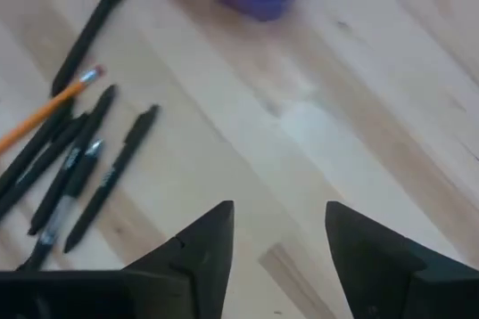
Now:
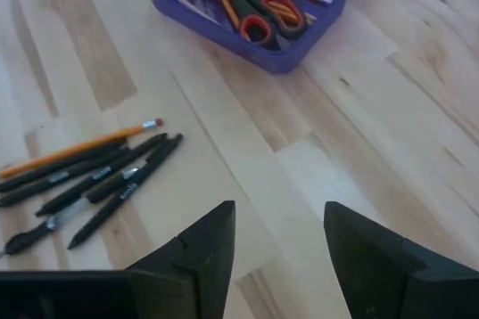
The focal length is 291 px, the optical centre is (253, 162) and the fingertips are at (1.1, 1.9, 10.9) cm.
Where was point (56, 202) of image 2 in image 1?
[42, 213]
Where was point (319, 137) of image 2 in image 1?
[321, 96]
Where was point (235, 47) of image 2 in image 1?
out of view
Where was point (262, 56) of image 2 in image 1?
[245, 1]
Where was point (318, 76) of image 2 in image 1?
[312, 18]
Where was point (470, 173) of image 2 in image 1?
[474, 120]
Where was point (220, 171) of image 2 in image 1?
[215, 144]
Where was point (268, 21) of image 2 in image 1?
out of view
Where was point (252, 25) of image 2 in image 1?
out of view
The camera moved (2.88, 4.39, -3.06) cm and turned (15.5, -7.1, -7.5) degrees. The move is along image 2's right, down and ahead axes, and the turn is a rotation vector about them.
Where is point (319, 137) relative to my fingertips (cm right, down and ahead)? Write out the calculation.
Match in image 1: (321, 96)
Lens distortion: small
Without the rotation = (321, 96) rotated by (-15.5, 7.1, 7.5) degrees = (362, 187)
Parallax in y = 187 - 137 = 50 px
Pixels from centre = 187 - 162 = 25 px
Depth = (focal length * move down - pixels from centre * move ahead) / parallax = (291 * 4.39 - 25 * (-3.06)) / 50 = (1277.49 - (-76.5)) / 50 = 1353.99 / 50 = 27.1 cm
Right of the camera = (x - centre x) * depth / focal length = (319 - 253) * 27.1 / 291 = 6.1 cm
Down from the camera = (y - centre y) * depth / focal length = (137 - 162) * 27.1 / 291 = -2.3 cm
From the fingertips = (right, down, depth) - fingertips = (6.1, -2.3, 27.1) - (1.1, 1.9, 10.9) = (5.0, -4.2, 16.2) cm
Is that point where the fingertips would close? no
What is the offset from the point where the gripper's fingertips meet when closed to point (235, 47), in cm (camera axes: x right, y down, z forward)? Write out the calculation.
Match in image 1: out of view, so can't triangulate
Depth ≈ 30.8 cm
Right of the camera = (x - centre x) * depth / focal length = (235 - 253) * 30.8 / 291 = -1.9 cm
Down from the camera = (y - centre y) * depth / focal length = (47 - 162) * 30.8 / 291 = -12.2 cm
From the fingertips = (right, down, depth) - fingertips = (-1.9, -12.2, 30.8) - (1.1, 1.9, 10.9) = (-3.0, -14.1, 19.9) cm
Is that point where the fingertips would close? no
